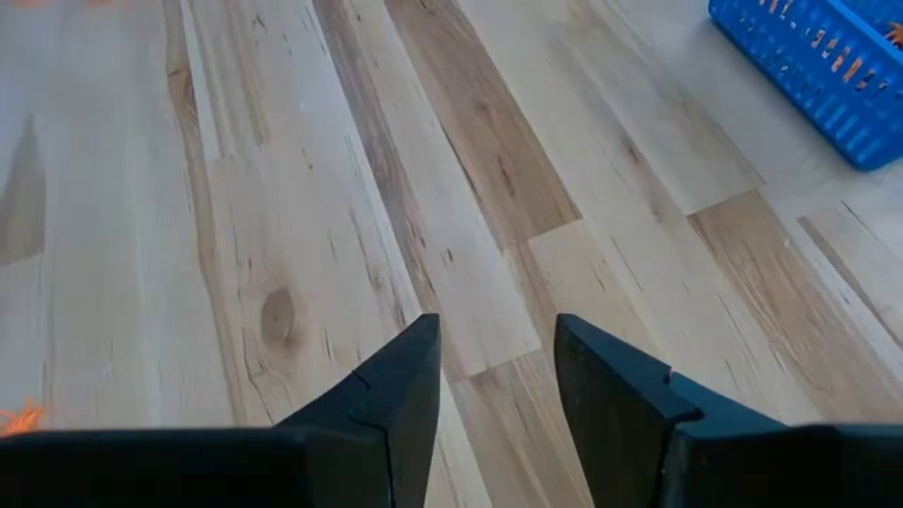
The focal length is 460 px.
[request] How far should the hand move laterally to line up with the orange spider at (23,422)?
A. 0.212 metres to the left
B. 0.212 metres to the right
[reply] A. 0.212 metres to the left
[request] What's the lateral misalignment of the blue basket at (813,41) relative to the jaws?
A. 0.149 metres to the left
B. 0.149 metres to the right
[reply] B. 0.149 metres to the right
[request] How far ahead of the fingertips is the blue basket at (813,41), measured along the gripper's pointing direction?
A. 0.131 metres
B. 1.218 metres
C. 0.276 metres
D. 0.580 metres
[reply] A. 0.131 metres
